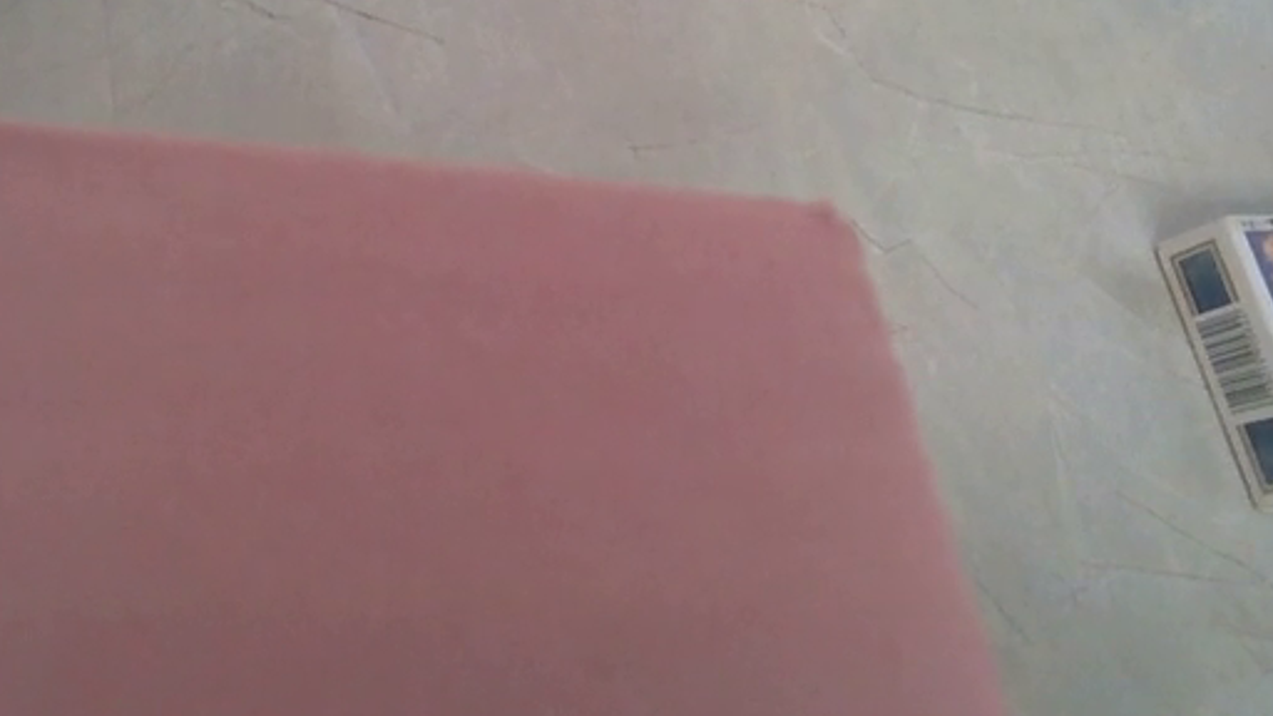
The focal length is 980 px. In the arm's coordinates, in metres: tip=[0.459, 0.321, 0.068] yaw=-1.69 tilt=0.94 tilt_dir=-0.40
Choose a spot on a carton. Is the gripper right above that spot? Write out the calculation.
Carton: pixel (1246, 356)
Where the gripper would land: (398, 659)
Error right in the image: about 0.174 m
Error up in the image: about 0.060 m
Image right, in the arm's axes = (cos(yaw), sin(yaw)) = (cos(-1.69), sin(-1.69)) = (-0.119, -0.993)
Image up, in the arm's axes = (-sin(yaw), cos(yaw)) = (0.993, -0.119)
Move = error right * image right + error up * image up = 0.174 * (-0.119, -0.993) + 0.060 * (0.993, -0.119) = (0.039, -0.180) m
New position = tip + move = (0.459, 0.321) + (0.039, -0.180) = (0.498, 0.141) m
Length of the move = sqrt(0.039^2 + (-0.180)^2) = 0.184 m
Lined up (within 0.02 m)? 0.184 >= 0.02, so no
